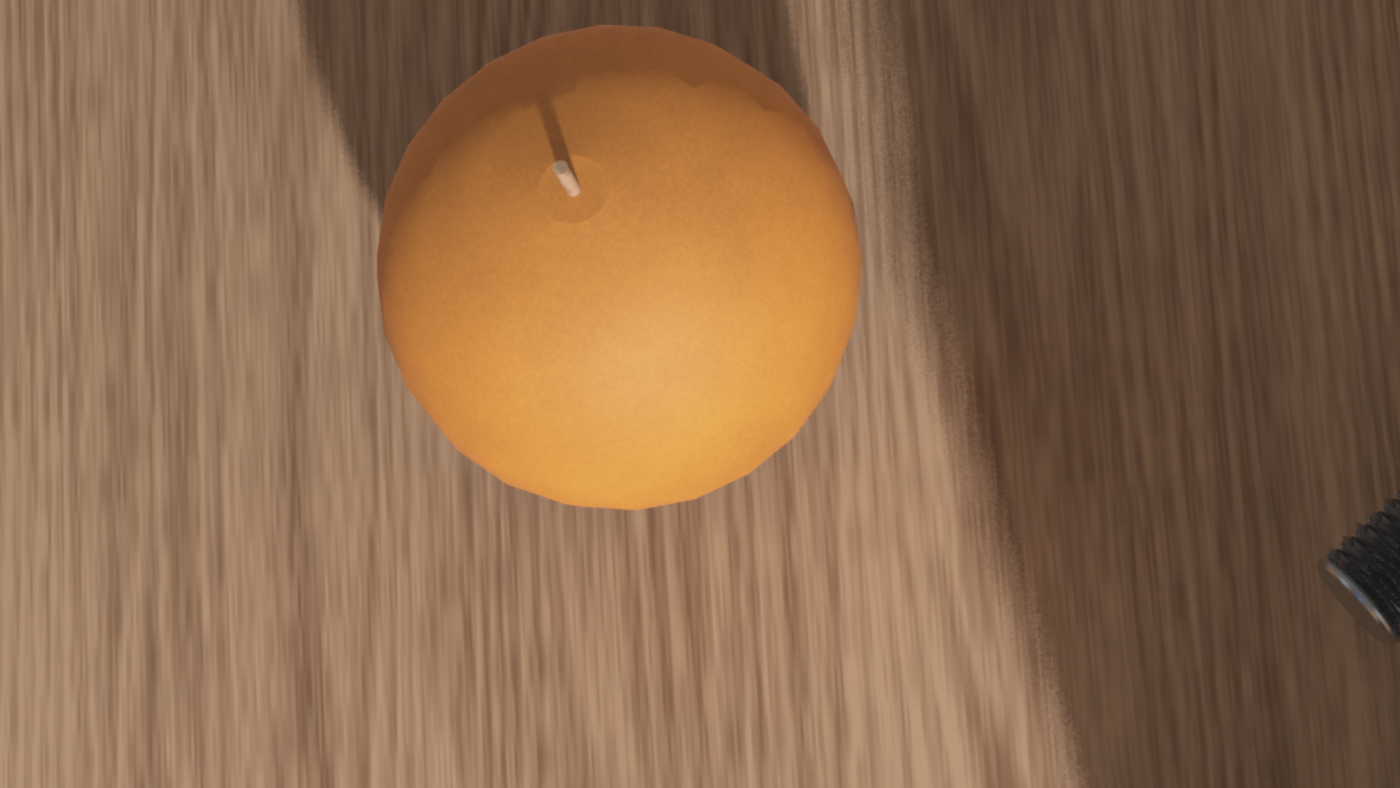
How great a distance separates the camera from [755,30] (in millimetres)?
855

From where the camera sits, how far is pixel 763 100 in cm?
78.5

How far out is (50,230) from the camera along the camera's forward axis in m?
0.87

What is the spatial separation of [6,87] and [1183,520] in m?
0.24

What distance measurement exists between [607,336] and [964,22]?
4.73 inches

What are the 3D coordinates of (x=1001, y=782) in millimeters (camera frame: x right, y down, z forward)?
(52, 67, 802)

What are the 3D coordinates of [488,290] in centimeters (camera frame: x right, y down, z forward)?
(-3.5, -1.7, 76.9)

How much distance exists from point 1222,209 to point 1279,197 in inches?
0.41

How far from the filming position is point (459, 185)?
2.545 feet

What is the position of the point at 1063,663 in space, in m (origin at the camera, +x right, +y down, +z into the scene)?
(0.063, 0.047, 0.807)

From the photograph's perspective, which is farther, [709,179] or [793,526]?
[793,526]

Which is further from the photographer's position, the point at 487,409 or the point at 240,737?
the point at 240,737

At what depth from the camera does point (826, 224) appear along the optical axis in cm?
78.2

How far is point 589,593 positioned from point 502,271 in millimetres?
82

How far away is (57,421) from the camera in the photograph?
0.86 meters

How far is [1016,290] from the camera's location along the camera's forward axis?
0.83m

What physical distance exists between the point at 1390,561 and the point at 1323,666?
30mm

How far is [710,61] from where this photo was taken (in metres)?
0.79

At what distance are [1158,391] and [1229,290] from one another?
2.2 cm

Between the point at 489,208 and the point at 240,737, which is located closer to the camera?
the point at 489,208

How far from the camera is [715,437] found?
0.78m
